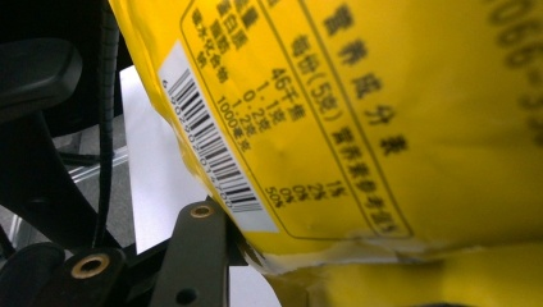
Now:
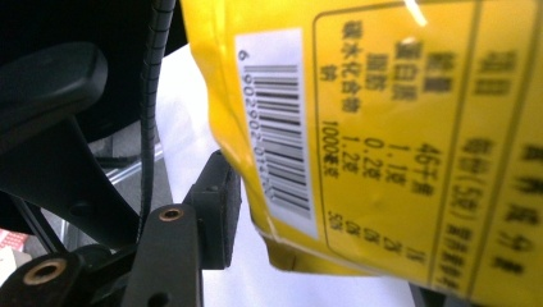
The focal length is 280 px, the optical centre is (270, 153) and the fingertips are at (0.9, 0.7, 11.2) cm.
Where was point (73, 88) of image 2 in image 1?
[43, 85]
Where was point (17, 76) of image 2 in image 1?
out of view
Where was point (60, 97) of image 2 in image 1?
[27, 93]
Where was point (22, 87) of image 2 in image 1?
out of view
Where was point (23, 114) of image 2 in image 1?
out of view
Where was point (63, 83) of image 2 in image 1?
[32, 79]
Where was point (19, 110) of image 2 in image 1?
out of view
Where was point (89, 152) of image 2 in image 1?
[52, 147]
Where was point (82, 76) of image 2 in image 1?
[54, 73]
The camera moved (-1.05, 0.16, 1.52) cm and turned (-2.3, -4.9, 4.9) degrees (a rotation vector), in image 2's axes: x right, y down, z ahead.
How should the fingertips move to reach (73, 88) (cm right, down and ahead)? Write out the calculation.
Same point in image 1: (43, 85)
Lens distortion: small
Corrected for the turn = (43, 85) rotated by (2.3, 4.9, -4.9) degrees = (73, 95)
Parallax in y = 95 − 88 = 7 px, too small to triangulate
Estimated depth ≈ 19.5 cm
Right of the camera ≈ -13.9 cm
Down from the camera ≈ -4.5 cm
Offset = (right, down, depth) − fingertips = (-13.9, -4.5, 19.5) − (0.9, 0.7, 11.2) = (-14.8, -5.2, 8.3) cm
Would closing now pinch that exact spot? no
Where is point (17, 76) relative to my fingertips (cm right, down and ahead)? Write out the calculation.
Same point in image 1: out of view, so can't triangulate
Estimated depth ≈ 21.2 cm
Right of the camera ≈ -19.4 cm
Down from the camera ≈ -5.9 cm
Offset = (right, down, depth) − fingertips = (-19.4, -5.9, 21.2) − (0.9, 0.7, 11.2) = (-20.3, -6.6, 10.0) cm
Would closing now pinch that exact spot? no
